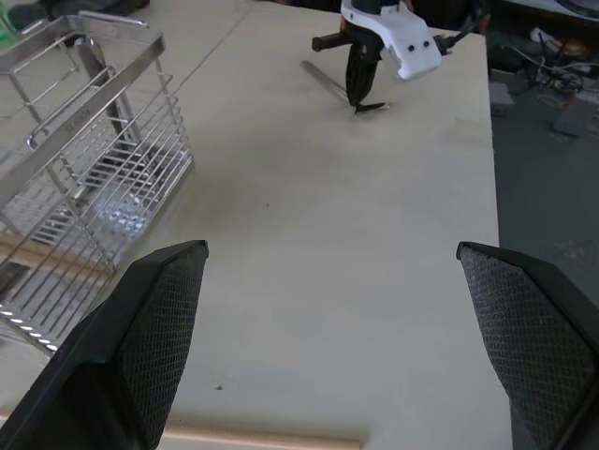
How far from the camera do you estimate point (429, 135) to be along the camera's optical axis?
1.387 ft

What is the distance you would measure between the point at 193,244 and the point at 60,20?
26.4cm

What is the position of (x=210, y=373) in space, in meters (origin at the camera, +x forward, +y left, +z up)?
(0.252, 0.060, -0.100)

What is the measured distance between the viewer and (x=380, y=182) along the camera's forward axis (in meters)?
0.371

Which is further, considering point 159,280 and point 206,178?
point 206,178

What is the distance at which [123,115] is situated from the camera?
0.280 m

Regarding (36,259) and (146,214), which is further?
(146,214)

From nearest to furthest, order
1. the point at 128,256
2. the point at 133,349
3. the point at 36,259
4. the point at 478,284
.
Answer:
the point at 133,349, the point at 478,284, the point at 36,259, the point at 128,256

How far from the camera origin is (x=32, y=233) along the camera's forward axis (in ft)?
0.737

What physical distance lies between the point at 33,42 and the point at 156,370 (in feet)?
0.914

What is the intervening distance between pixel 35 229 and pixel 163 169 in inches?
5.19

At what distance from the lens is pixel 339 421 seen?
236 mm

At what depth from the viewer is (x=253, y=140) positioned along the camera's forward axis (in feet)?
1.326

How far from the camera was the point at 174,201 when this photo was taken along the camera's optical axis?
348 millimetres

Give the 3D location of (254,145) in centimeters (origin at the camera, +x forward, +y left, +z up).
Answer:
(39.8, 4.7, 8.7)

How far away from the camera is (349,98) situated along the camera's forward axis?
17.05 inches

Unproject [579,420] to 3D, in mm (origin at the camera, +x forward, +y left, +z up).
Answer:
(61, -47, -32)

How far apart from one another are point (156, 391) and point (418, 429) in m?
0.218

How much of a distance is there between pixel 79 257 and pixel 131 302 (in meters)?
0.229

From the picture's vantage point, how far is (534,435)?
7.0 centimetres

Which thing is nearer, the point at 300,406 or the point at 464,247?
the point at 464,247

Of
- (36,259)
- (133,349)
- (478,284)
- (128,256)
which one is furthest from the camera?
(128,256)

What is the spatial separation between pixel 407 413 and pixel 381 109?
0.340 metres
